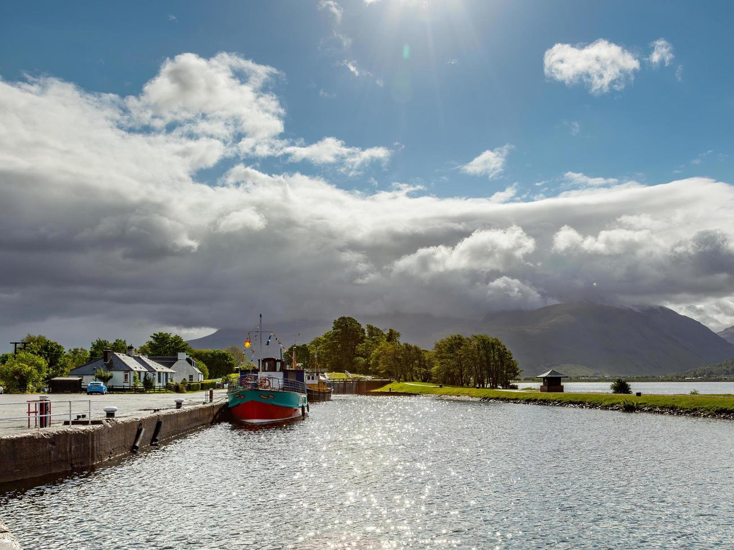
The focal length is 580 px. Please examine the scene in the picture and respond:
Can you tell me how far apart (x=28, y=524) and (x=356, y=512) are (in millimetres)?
13723

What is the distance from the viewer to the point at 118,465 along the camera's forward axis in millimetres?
38601

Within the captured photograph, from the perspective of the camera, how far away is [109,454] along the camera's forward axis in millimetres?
40365

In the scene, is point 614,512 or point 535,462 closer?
point 614,512

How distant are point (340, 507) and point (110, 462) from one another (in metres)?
19.6

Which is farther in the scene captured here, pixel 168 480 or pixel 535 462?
pixel 535 462

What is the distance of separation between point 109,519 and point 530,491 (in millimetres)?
21080

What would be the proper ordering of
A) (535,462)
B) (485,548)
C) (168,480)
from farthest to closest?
1. (535,462)
2. (168,480)
3. (485,548)

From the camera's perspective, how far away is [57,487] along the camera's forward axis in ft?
100

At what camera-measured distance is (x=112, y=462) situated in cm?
3970

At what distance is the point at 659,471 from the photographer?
37984mm

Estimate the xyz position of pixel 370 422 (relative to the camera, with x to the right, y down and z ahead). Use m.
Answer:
(0.53, 19.54, 76.49)

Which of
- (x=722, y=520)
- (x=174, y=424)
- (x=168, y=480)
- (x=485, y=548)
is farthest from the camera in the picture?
(x=174, y=424)

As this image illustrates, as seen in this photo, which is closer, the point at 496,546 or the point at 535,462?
the point at 496,546

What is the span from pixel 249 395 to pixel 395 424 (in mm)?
19015

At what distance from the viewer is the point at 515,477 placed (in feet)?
117

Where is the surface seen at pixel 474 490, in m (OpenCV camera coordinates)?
(5.95, 11.96, 32.12)

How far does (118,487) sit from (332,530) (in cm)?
1415

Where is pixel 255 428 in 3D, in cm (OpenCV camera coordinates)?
(-1323, 1832, 6925)

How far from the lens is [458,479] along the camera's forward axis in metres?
35.4

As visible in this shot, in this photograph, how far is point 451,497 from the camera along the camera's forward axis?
30.4 meters

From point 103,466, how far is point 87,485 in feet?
21.5

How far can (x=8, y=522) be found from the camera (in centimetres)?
2375
